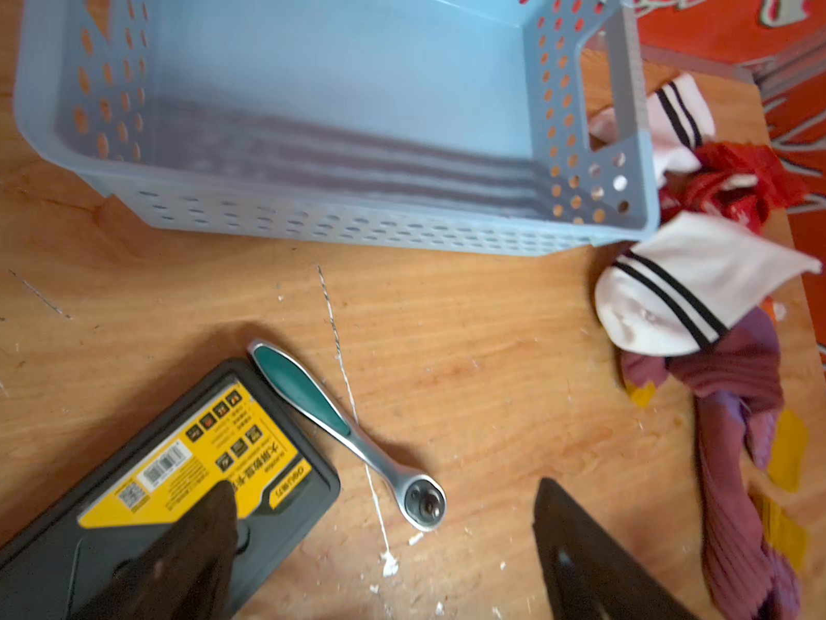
how far ahead along the gripper direction is the yellow label at pixel x=302, y=468 Around 5.8 centimeters.
how far ahead along the gripper direction is the blue basket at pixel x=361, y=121 Around 19.8 centimeters.
Say whether the arm needs to shift left or right to align with the blue basket. Left.
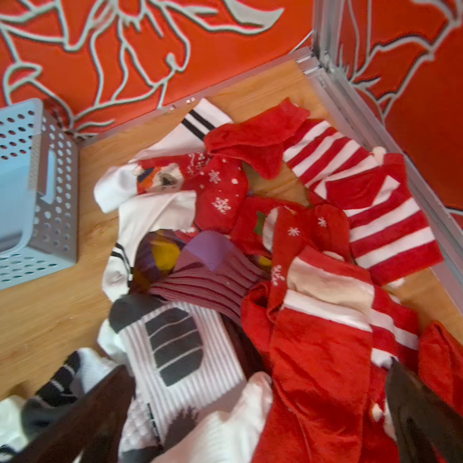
how far ahead along the gripper direction is the sock at pixel x=149, y=212 Around 18.2 centimeters.
Say whether the arm needs to shift left or right to align with the sock at pixel x=149, y=212. Left.
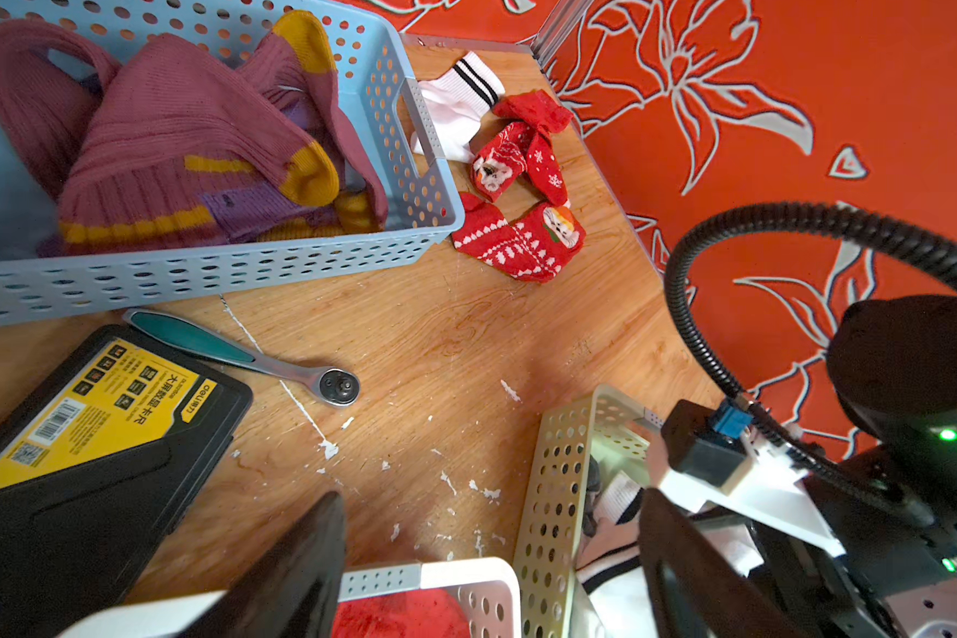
how far ahead along the gripper direction is the yellow label at pixel x=208, y=386 Around 11.4 centimeters.
Say whether the arm needs to shift left or right to align with the red sock at pixel x=529, y=247. Right.
